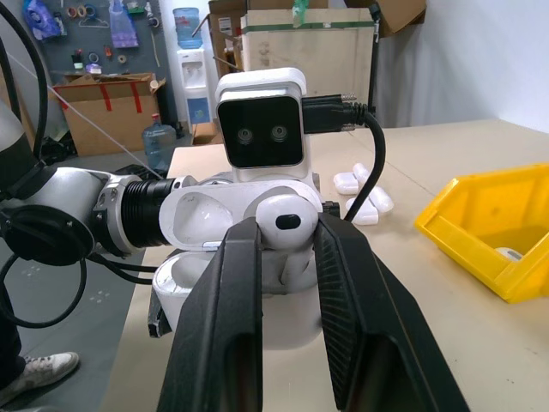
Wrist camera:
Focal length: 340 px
Of the two, the earbud at (285, 221) and the open white case at (199, 218), which is closest to the camera?
Answer: earbud
Jaw opening for the earbud at (285, 221) in cm? Number only.
Answer: 1.8
